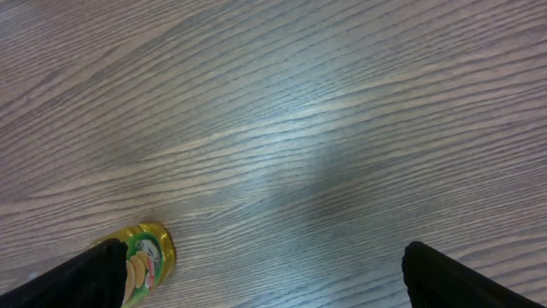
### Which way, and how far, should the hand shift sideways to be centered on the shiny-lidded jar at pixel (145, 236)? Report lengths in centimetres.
11.8 cm to the left

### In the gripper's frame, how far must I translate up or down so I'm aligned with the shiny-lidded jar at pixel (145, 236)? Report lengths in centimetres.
10.6 cm down

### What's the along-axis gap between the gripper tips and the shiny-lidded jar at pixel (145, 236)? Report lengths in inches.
5.1 in

